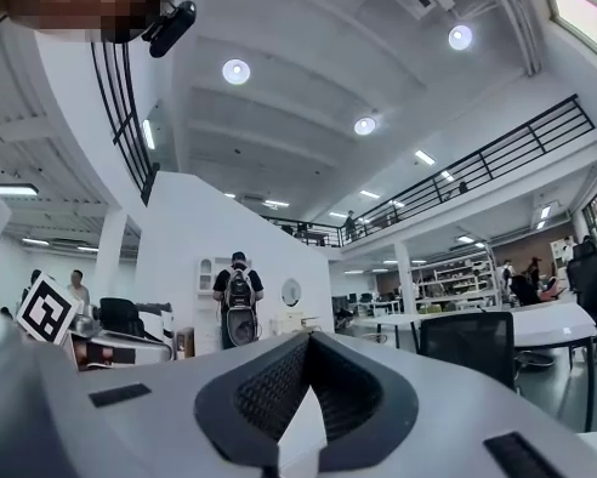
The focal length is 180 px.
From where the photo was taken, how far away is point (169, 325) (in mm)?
2256

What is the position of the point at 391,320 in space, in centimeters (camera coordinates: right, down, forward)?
(121.7, 108.8, 211.0)

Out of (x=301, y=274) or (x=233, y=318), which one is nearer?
(x=233, y=318)

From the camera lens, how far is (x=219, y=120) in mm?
4438

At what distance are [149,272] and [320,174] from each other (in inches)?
231.19

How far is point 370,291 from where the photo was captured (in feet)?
20.58

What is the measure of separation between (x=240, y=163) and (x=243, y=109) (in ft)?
6.18

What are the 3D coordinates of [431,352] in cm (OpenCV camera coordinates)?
(66.5, 57.8, 69.7)

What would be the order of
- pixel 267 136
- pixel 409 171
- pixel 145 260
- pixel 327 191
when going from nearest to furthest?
pixel 145 260, pixel 409 171, pixel 267 136, pixel 327 191

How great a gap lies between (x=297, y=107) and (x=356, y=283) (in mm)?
5981

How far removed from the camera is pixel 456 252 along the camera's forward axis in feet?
13.28

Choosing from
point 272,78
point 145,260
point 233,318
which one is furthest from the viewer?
point 272,78

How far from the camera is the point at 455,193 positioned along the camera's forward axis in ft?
10.58

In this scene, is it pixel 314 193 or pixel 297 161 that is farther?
pixel 314 193

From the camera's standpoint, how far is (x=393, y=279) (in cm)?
573.3

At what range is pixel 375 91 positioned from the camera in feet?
11.90

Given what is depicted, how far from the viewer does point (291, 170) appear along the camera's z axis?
624.7 centimetres

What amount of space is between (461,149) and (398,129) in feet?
5.80

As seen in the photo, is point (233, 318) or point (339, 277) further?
point (339, 277)

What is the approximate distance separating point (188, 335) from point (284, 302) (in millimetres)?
1791

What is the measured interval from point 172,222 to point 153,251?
647 millimetres

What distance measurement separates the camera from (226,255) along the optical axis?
10.848ft

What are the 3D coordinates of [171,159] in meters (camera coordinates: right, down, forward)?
(-3.766, -2.340, 4.616)
